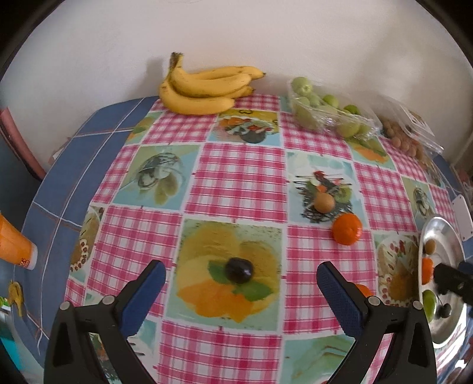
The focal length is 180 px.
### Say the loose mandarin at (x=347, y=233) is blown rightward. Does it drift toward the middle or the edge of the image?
The edge.

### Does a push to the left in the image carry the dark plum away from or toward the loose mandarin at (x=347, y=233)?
Away from.

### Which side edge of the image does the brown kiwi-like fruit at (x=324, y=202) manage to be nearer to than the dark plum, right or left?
Right.

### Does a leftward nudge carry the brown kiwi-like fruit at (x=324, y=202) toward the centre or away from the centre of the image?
Toward the centre.

